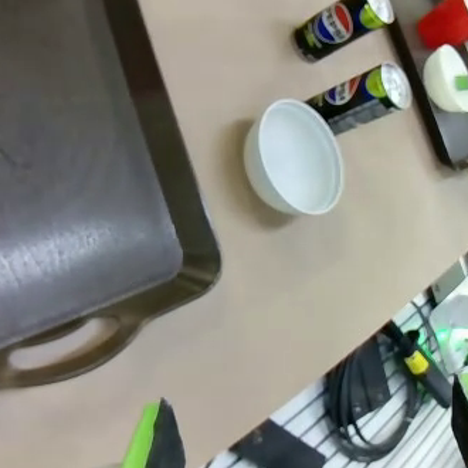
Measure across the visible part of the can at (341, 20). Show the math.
Physical size ≈ 4.8 cm
Edge pixels: (331, 5), (354, 40)
Size in the image = √((354 − 331)² + (40 − 5)²) = 42 px
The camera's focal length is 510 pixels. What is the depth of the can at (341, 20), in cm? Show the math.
Distance = focal length × physical size / size in the image = 510 × 4.8 / 42 = 58.3 cm
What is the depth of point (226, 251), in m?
0.46
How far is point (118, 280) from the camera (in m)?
0.37
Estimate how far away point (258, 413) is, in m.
0.44
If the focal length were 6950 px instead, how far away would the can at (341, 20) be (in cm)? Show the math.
Distance = focal length × physical size / size in the image = 6950 × 4.8 / 42 = 794.3 cm
